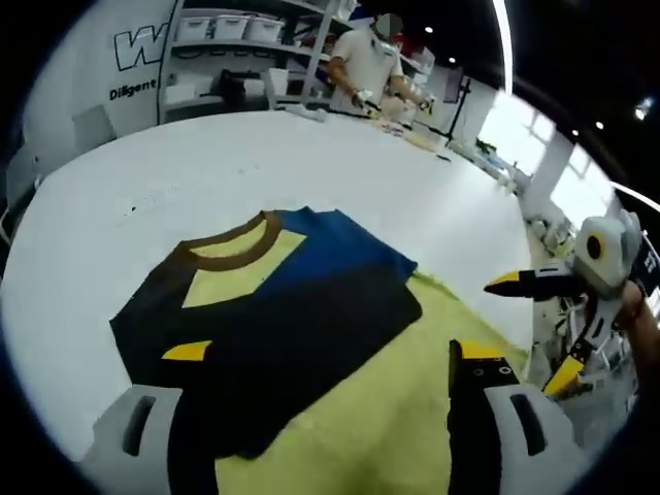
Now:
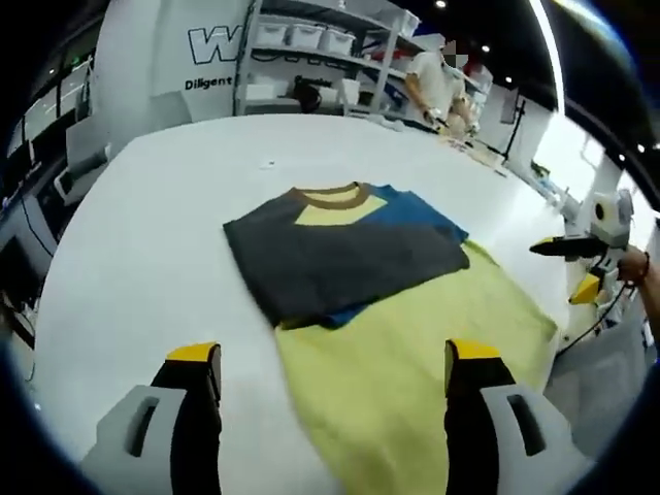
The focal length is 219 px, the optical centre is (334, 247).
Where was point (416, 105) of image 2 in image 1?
[343, 90]
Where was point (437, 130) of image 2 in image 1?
[368, 115]
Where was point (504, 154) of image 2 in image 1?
[448, 134]
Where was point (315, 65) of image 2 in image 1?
[242, 57]
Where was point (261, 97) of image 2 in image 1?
[182, 99]
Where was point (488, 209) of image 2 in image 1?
[430, 217]
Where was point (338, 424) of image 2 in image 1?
out of view
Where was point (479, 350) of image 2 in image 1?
on the gripper
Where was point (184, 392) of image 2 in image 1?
on the gripper
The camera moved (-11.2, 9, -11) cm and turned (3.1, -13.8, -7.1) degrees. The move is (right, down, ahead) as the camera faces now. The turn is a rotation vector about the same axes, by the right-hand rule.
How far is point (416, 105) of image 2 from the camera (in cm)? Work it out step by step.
Same point in image 1: (343, 90)
Lens distortion: too large to triangulate
Depth: about 119.2 cm
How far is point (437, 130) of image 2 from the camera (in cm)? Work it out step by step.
Same point in image 1: (368, 115)
Lens distortion: too large to triangulate
Depth: about 127.1 cm
